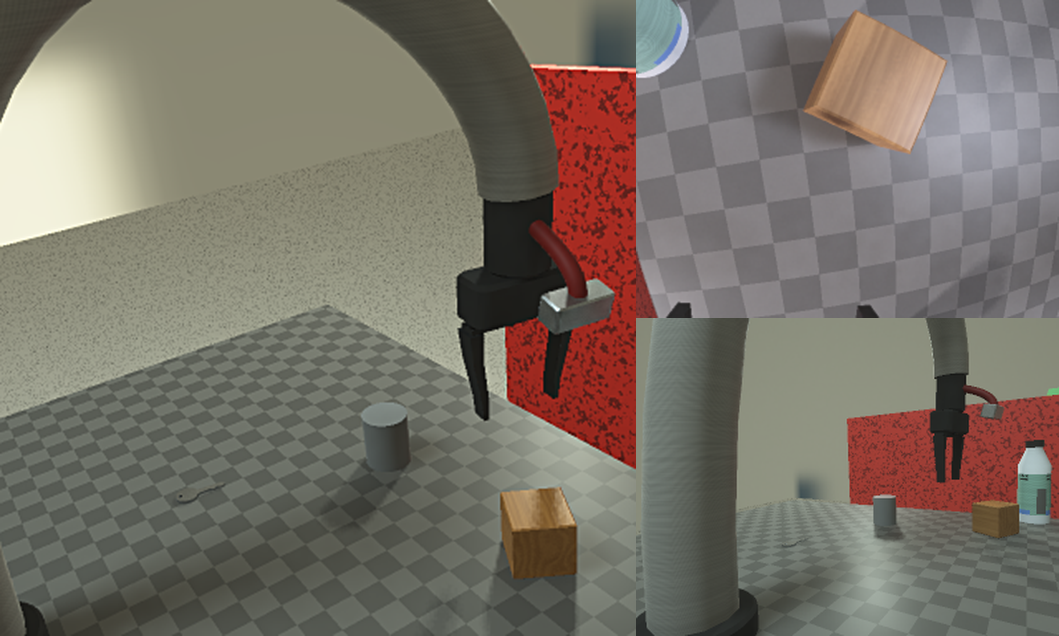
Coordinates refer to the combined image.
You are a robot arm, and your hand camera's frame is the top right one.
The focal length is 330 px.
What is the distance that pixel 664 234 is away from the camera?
171 millimetres

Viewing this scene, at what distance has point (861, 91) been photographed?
0.140 metres

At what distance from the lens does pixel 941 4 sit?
0.195 metres

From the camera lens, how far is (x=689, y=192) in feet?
0.567

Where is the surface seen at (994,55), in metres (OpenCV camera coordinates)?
(0.103, -0.071, 0.207)

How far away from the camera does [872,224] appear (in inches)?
7.85

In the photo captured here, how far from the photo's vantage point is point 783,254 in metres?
0.189

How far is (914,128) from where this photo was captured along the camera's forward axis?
14.7 centimetres

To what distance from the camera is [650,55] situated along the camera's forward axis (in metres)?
0.131

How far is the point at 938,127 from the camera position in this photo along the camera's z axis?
20.2 cm
